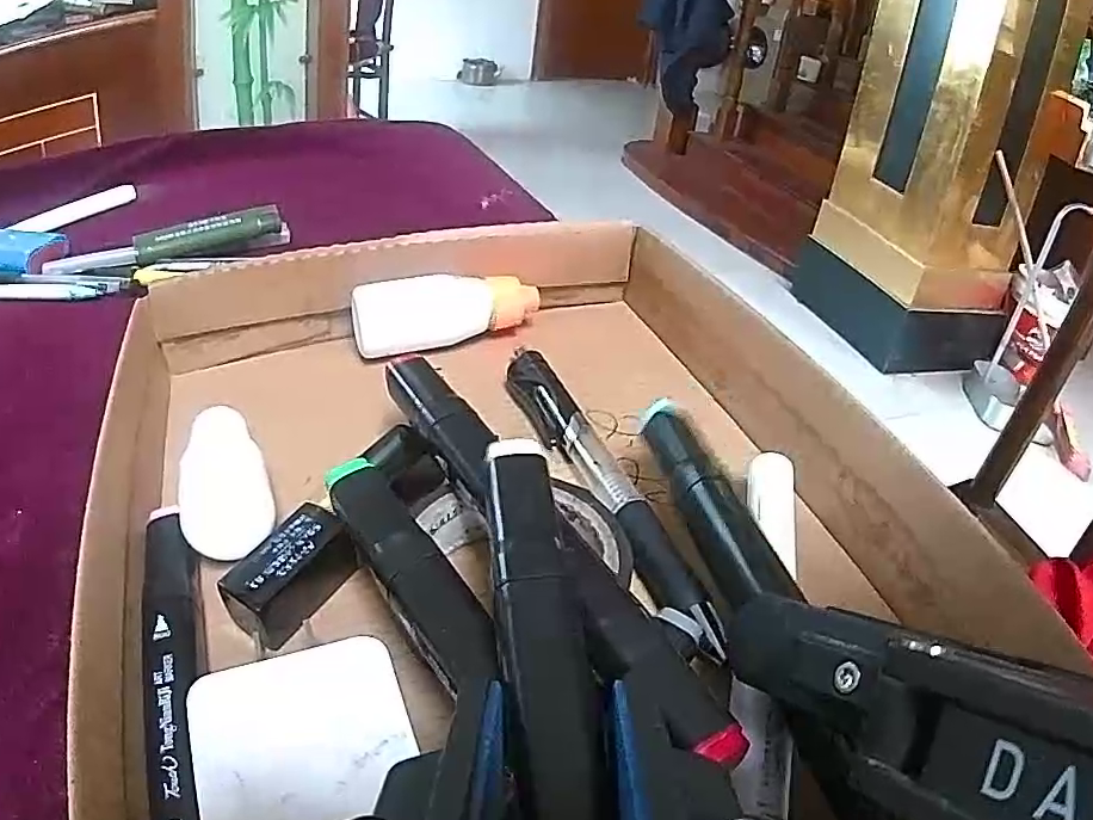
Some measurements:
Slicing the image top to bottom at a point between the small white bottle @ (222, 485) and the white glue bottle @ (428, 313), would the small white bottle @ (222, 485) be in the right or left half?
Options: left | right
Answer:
left
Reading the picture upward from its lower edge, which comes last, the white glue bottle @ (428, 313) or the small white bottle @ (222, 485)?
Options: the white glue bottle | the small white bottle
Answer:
the white glue bottle
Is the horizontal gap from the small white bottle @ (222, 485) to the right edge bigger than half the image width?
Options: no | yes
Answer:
yes
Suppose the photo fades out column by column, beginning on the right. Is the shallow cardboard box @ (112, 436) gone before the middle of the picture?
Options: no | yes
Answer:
no
